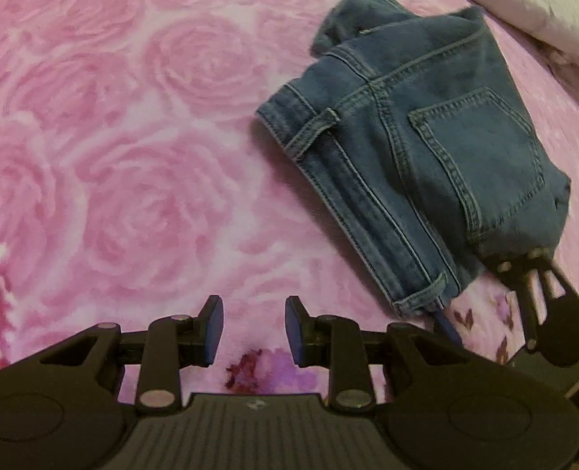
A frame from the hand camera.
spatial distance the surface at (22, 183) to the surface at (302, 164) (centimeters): 21.4
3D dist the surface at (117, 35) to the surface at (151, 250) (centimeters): 21.3
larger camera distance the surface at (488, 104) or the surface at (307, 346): surface at (488, 104)
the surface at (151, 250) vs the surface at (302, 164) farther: surface at (302, 164)
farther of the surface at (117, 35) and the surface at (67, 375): surface at (117, 35)
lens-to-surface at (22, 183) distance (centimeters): 18.5
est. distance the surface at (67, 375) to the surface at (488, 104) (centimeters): 33.8
